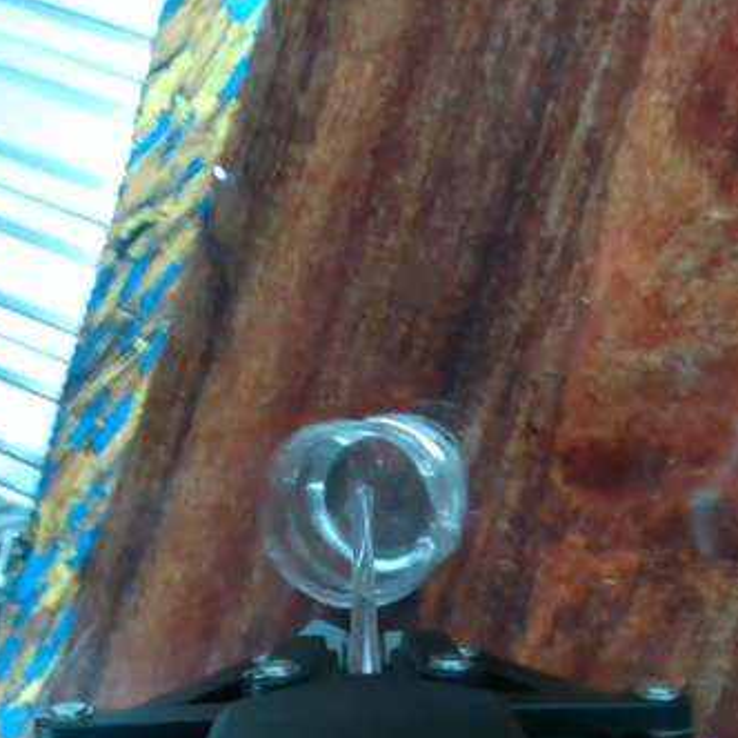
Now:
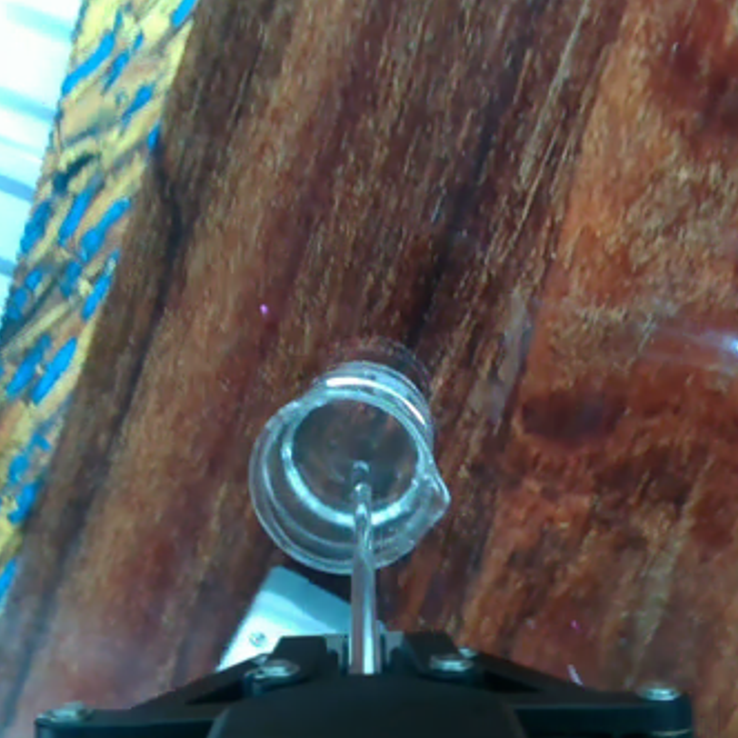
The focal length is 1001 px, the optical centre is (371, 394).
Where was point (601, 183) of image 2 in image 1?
[630, 226]
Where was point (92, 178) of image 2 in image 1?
[149, 244]
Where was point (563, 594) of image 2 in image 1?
[614, 658]
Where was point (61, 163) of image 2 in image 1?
[123, 231]
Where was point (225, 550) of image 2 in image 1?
[269, 602]
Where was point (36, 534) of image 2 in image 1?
[92, 581]
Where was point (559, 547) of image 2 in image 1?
[607, 606]
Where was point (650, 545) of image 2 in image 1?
[707, 606]
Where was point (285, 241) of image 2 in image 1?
[323, 295]
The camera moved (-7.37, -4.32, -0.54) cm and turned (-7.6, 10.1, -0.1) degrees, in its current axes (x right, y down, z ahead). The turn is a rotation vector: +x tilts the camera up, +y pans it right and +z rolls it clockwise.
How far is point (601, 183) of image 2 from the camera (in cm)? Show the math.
In image 1: (630, 226)
Lens distortion: small
Without the rotation = (630, 226) rotated by (7.6, -10.1, 0.1) degrees = (453, 93)
Disparity in x = 453 - 601 = -148 px
Pixels from centre = 453 - 371 = 82 px
Depth = (focal length · move right - pixels from centre · move ahead) / disparity = (1001 · (-7.37) - 82 · (-0.54)) / (-148) = (-7377.37 - (-44.28)) / (-148) = -7333.09 / (-148) = 49.5 cm
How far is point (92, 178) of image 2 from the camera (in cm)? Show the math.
In image 1: (149, 244)
Lens distortion: small
Without the rotation = (149, 244) rotated by (7.6, -10.1, 0.1) degrees = (-56, 91)
Disparity in x = -56 - 92 = -148 px
Pixels from centre = -56 - 371 = -427 px
Depth = (focal length · move right - pixels from centre · move ahead) / disparity = (1001 · (-7.37) - (-427) · (-0.54)) / (-148) = (-7377.37 - 230.58) / (-148) = -7607.95 / (-148) = 51.4 cm
